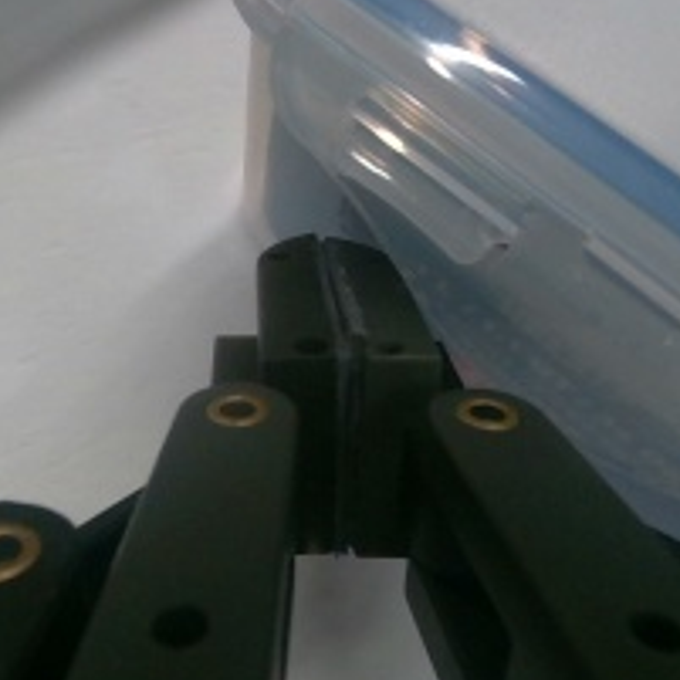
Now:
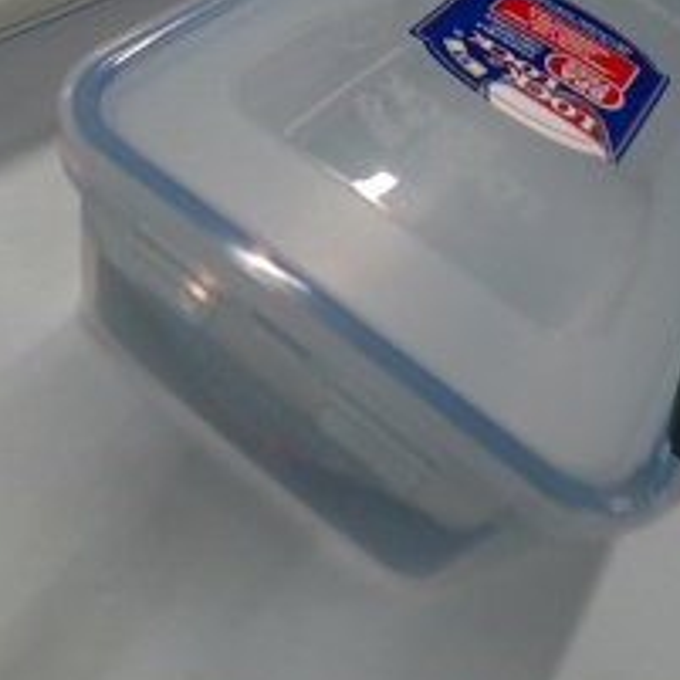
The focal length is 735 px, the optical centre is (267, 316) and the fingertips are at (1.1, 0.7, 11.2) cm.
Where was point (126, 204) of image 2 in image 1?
[349, 51]
